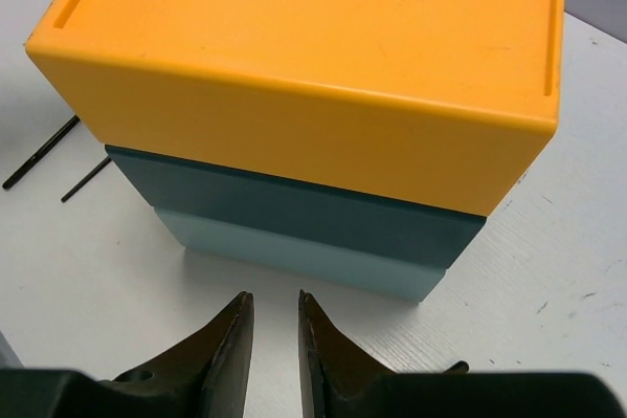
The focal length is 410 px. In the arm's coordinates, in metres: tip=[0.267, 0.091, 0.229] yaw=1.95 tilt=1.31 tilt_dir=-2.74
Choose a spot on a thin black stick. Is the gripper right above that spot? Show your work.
Thin black stick: pixel (56, 138)
Where the gripper would land: (297, 382)
Error right in the picture ~ -0.276 m
Error up in the picture ~ 0.262 m
Picture right, in the arm's axes = (cos(yaw), sin(yaw)) = (cos(1.95), sin(1.95)) = (-0.370, 0.929)
Picture up, in the arm's axes = (-sin(yaw), cos(yaw)) = (-0.929, -0.370)
Move = error right * picture right + error up * picture up = -0.276 * (-0.370, 0.929) + 0.262 * (-0.929, -0.370) = (-0.141, -0.353) m
Goal = tip + move = (0.267, 0.091) + (-0.141, -0.353) = (0.126, -0.262) m
Length of the move = sqrt((-0.141)**2 + (-0.353)**2) = 0.380 m
Lined up (within 0.02 m)? 0.380 >= 0.02, so no
